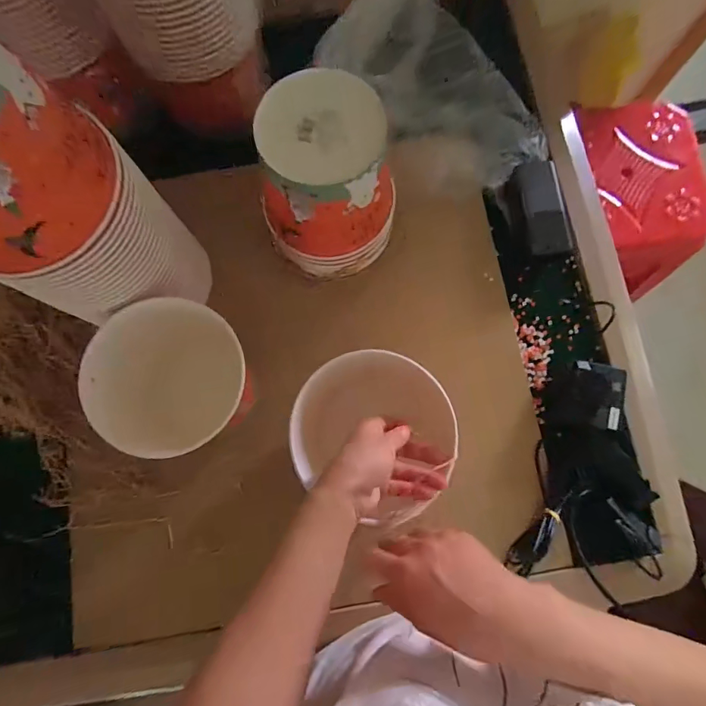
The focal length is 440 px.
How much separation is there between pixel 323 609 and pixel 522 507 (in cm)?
30.2

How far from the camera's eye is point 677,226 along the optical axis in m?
0.811

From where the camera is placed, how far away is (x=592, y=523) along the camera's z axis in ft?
1.703

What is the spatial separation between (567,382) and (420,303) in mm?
219

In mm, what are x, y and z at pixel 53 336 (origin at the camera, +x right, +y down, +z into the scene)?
(-383, -21, 565)

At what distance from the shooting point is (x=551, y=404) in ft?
1.852

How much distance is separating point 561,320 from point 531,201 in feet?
0.540

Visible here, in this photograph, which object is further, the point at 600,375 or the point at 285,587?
the point at 600,375

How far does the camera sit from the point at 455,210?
0.620 m

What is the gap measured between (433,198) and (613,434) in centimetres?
38.5

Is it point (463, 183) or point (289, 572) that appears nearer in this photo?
point (289, 572)

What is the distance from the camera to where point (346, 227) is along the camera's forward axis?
1.631 ft

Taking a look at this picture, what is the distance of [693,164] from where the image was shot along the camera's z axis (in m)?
0.806

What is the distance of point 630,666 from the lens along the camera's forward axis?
0.926 ft

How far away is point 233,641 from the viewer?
31.9 centimetres

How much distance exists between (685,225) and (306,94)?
75.0 centimetres

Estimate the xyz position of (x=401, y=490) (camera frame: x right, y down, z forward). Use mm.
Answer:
(44, 127, 409)

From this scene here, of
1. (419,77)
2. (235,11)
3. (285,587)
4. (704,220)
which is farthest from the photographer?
(704,220)

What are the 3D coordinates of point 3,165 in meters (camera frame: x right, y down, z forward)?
(-0.223, -0.120, 0.282)

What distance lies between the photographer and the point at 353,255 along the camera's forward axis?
0.552 meters

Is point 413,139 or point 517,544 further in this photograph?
point 413,139

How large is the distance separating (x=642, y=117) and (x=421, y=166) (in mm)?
535

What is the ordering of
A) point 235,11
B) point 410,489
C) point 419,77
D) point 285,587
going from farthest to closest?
point 419,77, point 235,11, point 410,489, point 285,587
